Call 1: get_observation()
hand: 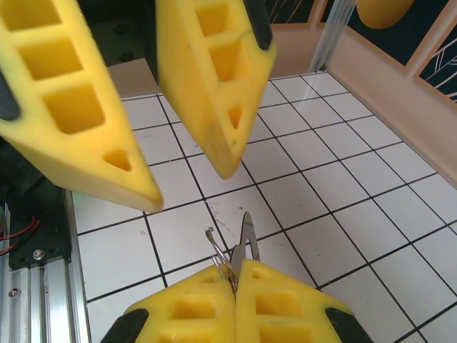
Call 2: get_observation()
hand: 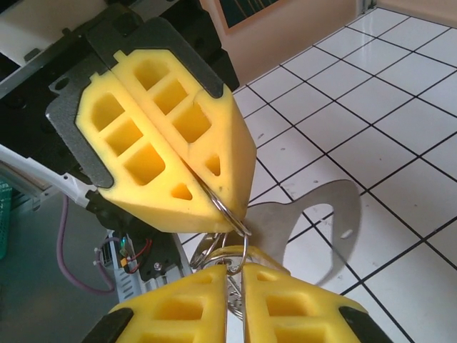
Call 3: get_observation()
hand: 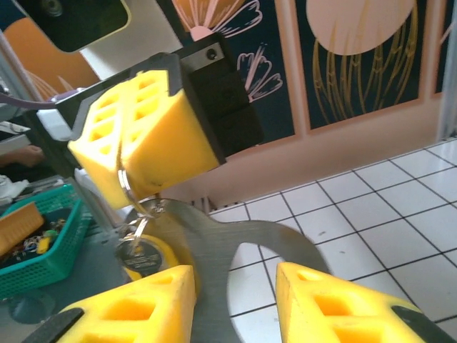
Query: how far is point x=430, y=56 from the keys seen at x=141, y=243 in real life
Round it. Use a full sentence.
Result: Taking depth into account, the keys seen at x=141, y=243 and point x=430, y=56 are 0.88 meters apart.
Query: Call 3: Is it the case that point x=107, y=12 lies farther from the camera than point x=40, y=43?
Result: No.
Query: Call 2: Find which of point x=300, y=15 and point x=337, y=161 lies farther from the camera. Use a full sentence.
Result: Of point x=300, y=15 and point x=337, y=161, the one farther from the camera is point x=300, y=15.
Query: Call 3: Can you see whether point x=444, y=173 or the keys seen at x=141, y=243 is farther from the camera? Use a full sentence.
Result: Comparing point x=444, y=173 with the keys seen at x=141, y=243, the object at greater depth is point x=444, y=173.
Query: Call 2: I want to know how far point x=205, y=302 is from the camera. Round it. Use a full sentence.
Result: The distance from the camera to point x=205, y=302 is 0.07 meters.
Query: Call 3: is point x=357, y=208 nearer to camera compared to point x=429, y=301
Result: No.
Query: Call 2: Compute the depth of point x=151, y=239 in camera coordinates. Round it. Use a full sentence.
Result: Point x=151, y=239 sits 0.49 meters from the camera.
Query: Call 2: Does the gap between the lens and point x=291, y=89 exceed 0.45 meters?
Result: Yes.
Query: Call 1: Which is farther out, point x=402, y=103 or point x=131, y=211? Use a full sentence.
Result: Depth comparison of point x=402, y=103 and point x=131, y=211: the farther is point x=402, y=103.
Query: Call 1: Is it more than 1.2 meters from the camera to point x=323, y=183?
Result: No.
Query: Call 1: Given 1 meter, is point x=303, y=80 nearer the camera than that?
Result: Yes.
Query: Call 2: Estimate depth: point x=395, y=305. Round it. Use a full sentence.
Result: Point x=395, y=305 is at a depth of 0.34 meters.
